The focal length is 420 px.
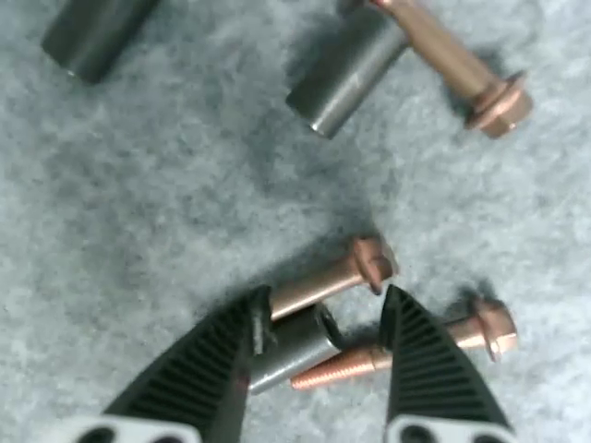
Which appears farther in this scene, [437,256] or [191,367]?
[437,256]

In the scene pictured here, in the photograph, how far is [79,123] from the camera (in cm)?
12.9

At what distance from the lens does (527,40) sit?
0.379 ft

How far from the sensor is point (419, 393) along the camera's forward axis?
8.5 centimetres

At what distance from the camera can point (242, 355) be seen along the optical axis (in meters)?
0.104

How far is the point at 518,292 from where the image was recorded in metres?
0.132

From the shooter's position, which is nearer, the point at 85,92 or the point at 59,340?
the point at 85,92

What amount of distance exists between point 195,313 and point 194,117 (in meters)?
0.065

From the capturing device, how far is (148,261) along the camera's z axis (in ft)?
0.454

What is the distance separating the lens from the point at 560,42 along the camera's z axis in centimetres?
11.5

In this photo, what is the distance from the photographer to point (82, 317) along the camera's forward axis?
14.5 centimetres

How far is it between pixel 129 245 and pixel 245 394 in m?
0.064

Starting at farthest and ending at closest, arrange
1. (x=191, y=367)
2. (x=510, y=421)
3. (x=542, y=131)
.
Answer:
(x=510, y=421) > (x=542, y=131) > (x=191, y=367)

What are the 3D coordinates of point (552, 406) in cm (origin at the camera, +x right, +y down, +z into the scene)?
(8.3, 6.2, 14.1)

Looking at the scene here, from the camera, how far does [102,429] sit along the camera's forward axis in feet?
0.231

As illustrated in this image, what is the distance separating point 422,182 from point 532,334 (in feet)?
0.204

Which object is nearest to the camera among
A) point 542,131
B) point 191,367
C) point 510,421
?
point 191,367

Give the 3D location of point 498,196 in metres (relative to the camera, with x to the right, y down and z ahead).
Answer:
(0.058, -0.008, 0.126)

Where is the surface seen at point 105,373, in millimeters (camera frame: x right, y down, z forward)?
(-72, 54, 150)

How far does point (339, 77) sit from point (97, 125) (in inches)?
3.00

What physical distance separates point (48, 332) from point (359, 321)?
109mm

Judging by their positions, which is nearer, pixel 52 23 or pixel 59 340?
pixel 52 23

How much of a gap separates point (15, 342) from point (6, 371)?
1.4 centimetres
